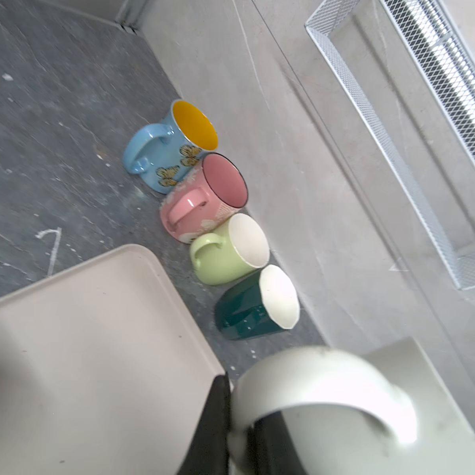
Q1. Along the viewing direction, how far away is the pink mug at (209, 195), in centimetres? Digits only.
A1. 34.7

Q2. Along its longest axis, how long is the pink mug at (209, 195), in centimetres? Digits only.
A2. 13.8

Q3. Compute the real length of the yellow mug at (228, 253). (Unit: centimetres) Digits only.
A3. 11.9

Q4. Do you know how wide the yellow mug at (228, 253) is, in centimetres? Digits only.
A4. 7.3

